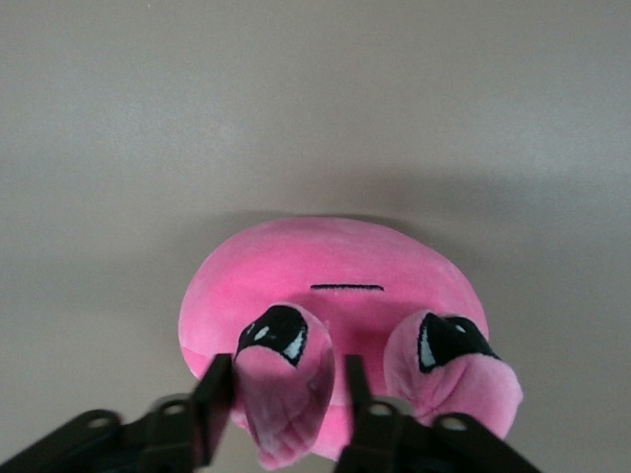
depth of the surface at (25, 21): 283 mm
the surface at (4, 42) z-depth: 285 mm
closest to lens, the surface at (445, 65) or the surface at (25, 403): the surface at (445, 65)
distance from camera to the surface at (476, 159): 306 mm
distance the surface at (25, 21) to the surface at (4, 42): 22 mm
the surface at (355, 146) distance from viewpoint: 303 mm
